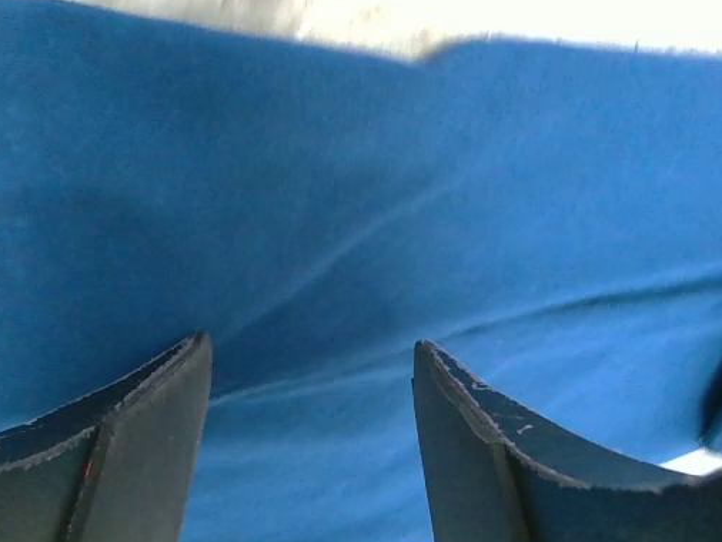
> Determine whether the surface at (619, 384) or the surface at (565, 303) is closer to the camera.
surface at (565, 303)
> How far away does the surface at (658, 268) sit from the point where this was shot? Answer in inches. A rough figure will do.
9
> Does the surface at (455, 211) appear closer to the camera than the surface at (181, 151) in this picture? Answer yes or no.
No.
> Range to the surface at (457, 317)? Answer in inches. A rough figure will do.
7
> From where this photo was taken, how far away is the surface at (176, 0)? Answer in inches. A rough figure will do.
5
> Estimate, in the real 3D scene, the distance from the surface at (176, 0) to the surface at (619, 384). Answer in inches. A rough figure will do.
9
